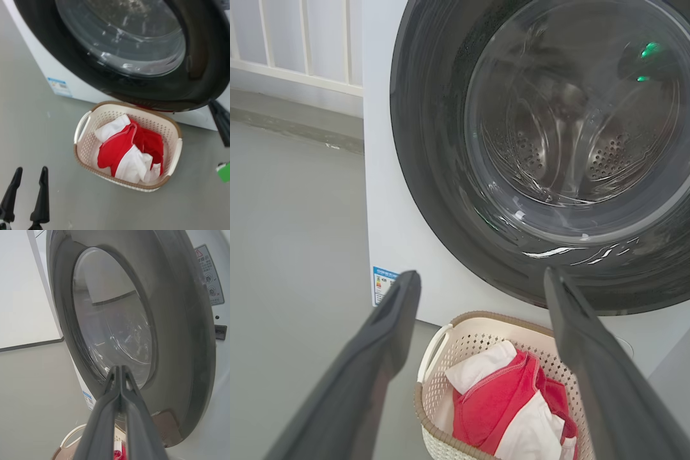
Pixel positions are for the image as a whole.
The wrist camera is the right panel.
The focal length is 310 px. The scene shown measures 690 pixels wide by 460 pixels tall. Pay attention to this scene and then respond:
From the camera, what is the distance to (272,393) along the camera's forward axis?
51.3 centimetres

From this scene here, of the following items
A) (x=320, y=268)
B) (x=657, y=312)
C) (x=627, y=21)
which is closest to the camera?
(x=627, y=21)

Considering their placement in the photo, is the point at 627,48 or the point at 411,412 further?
the point at 411,412

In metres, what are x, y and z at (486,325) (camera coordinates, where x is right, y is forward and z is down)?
(0.047, 0.545, 0.171)

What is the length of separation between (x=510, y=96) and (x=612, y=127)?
143mm

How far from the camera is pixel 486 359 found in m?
0.533

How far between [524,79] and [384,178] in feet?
0.838

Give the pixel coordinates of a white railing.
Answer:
(267, 36)

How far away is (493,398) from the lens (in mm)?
470

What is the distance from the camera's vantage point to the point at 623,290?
16.96 inches

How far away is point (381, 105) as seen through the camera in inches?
17.42

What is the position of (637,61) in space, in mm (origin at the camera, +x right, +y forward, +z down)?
(213, 355, -204)

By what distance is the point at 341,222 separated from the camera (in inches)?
34.05

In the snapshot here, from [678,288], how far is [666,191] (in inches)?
5.41

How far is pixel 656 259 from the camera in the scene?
1.359ft

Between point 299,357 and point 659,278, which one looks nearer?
point 659,278

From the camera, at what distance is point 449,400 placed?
52.1 cm

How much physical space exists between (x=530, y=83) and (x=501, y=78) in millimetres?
40
